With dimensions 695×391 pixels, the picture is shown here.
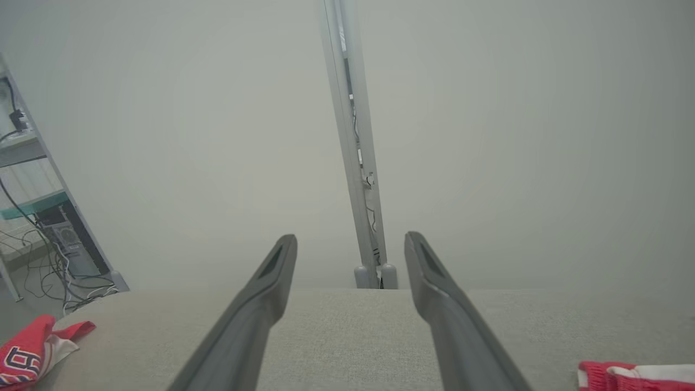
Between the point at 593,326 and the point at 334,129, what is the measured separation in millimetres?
535

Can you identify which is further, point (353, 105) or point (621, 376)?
point (353, 105)

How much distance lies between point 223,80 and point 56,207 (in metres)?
1.250

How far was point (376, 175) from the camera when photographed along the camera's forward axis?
61.7 centimetres

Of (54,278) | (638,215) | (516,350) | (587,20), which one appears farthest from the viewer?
(54,278)

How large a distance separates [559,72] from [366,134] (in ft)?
1.182

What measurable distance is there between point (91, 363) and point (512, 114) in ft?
2.603

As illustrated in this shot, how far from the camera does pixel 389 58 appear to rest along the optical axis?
51.6cm

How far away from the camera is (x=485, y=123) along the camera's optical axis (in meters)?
0.514

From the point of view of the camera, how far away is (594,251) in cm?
54.6

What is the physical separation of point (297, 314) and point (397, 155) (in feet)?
1.257

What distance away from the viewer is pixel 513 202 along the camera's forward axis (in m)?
0.555

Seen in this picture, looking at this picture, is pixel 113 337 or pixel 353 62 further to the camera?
pixel 353 62

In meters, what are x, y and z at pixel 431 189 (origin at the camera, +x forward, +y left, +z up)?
(0.595, -0.185, 0.061)

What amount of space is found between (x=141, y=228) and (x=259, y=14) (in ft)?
2.347

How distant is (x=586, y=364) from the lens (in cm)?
24.2

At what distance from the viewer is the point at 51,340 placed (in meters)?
0.375

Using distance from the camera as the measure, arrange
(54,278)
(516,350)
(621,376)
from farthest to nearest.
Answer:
1. (54,278)
2. (516,350)
3. (621,376)

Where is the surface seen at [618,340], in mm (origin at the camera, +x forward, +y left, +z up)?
(275, -292, -133)

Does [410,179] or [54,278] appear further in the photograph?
[54,278]

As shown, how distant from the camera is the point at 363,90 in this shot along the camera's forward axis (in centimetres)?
55.0

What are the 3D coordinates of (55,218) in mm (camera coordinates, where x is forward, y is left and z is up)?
(1198, 1375, -6)

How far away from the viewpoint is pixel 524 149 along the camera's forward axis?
0.512m
